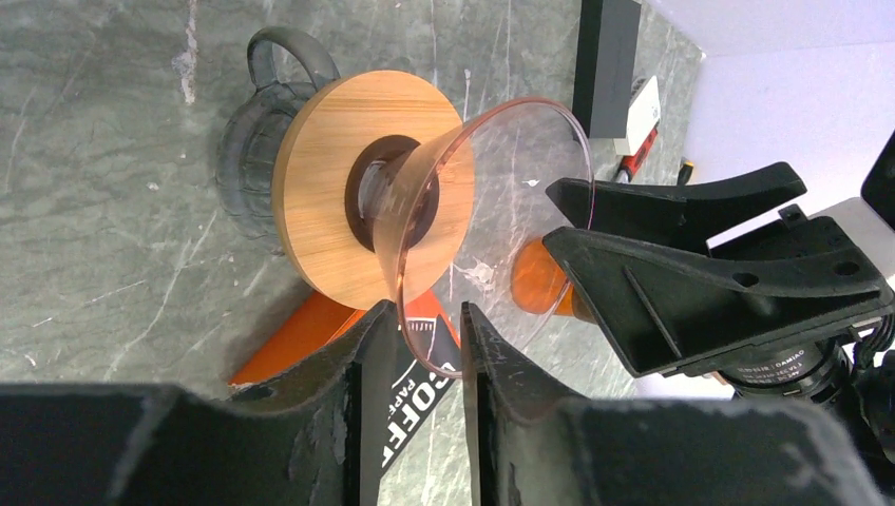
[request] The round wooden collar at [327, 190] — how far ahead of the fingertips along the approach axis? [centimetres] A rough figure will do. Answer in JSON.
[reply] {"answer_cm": 7}
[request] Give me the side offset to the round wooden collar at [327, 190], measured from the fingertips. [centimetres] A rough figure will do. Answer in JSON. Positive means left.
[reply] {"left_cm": 5}
